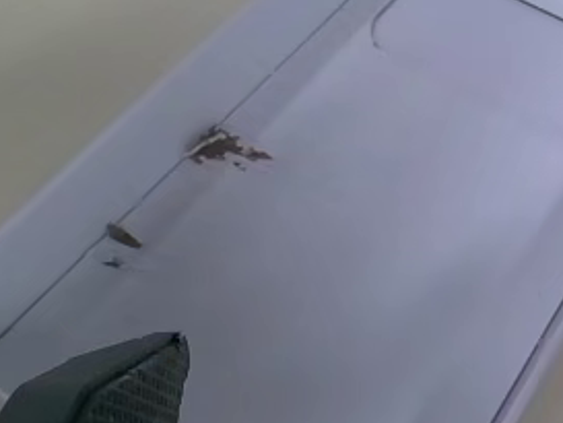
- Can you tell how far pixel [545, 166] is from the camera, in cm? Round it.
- I'd say 21 cm.
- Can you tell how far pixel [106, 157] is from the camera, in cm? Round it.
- I'd say 19 cm.
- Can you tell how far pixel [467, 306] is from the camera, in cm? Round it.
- I'd say 18 cm.
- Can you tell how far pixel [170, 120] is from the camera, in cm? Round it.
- I'd say 21 cm.
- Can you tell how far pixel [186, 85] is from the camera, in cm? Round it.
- I'd say 21 cm.
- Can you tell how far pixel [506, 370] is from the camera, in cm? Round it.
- I'd say 17 cm.
